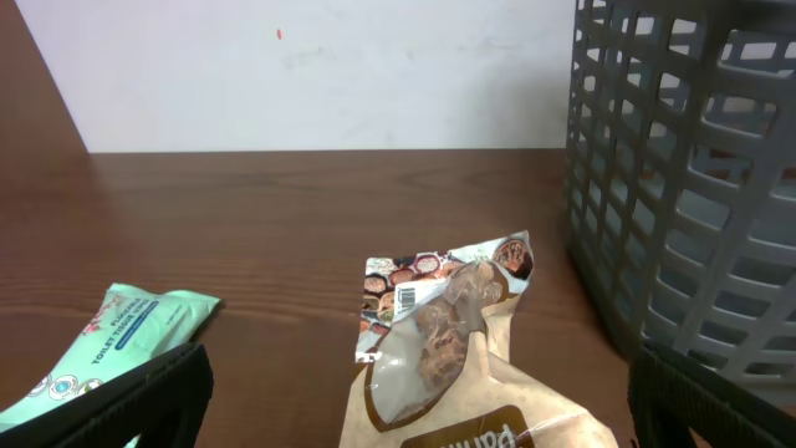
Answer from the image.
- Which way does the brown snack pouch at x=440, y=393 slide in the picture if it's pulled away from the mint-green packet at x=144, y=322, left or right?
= right
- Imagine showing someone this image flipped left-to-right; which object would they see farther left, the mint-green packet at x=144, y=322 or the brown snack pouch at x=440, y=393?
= the brown snack pouch
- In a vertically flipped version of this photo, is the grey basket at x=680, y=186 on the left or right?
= right
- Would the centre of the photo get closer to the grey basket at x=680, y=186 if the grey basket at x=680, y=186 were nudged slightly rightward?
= no
